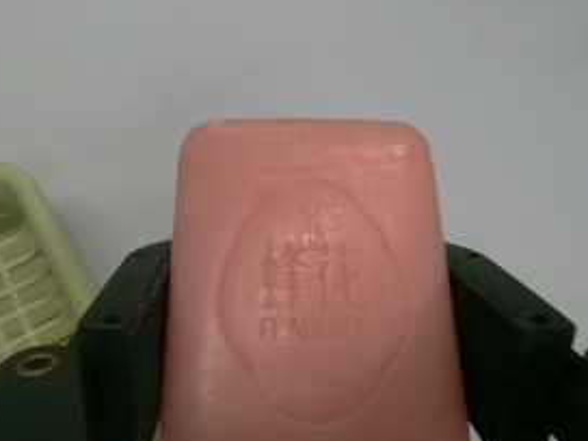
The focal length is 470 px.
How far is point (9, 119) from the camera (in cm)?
22.2
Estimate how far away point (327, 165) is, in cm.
7.7
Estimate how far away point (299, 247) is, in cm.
7.3
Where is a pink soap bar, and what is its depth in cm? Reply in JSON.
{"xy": [316, 416], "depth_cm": 6.7}
